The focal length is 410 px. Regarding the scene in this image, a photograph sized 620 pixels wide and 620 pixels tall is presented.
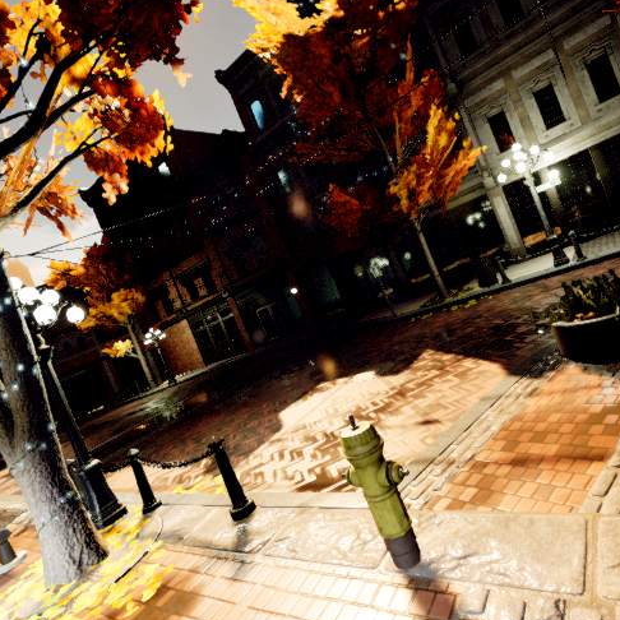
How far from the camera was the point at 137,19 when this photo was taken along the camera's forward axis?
4176 millimetres

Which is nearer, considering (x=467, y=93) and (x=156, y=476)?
(x=156, y=476)

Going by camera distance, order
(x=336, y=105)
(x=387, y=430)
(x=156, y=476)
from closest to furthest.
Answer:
(x=387, y=430), (x=156, y=476), (x=336, y=105)

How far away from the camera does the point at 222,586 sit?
3.40m

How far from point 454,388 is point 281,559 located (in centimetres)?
357

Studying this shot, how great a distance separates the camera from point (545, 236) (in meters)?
14.9

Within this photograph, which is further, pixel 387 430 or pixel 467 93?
pixel 467 93

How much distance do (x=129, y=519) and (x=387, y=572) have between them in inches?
166

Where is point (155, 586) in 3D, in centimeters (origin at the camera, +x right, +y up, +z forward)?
(-138, -246, 374)

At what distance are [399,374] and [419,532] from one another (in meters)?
4.88

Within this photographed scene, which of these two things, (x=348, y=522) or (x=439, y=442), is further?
(x=439, y=442)

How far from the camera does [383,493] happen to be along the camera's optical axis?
2.68 meters

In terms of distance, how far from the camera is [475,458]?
3.70 metres

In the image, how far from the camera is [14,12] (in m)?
5.89

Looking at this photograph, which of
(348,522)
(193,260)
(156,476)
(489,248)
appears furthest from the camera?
(193,260)

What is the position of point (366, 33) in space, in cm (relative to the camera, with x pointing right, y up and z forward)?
(161, 782, 1129)

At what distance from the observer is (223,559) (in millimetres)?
3797

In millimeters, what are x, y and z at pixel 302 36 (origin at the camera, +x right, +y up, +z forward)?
(-189, 7583, 11073)

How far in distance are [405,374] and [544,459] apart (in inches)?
172

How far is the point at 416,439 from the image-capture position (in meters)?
4.83

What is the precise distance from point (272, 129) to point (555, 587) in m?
21.3

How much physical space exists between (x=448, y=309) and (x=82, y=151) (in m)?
10.6

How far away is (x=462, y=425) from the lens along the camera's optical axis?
4.35 m
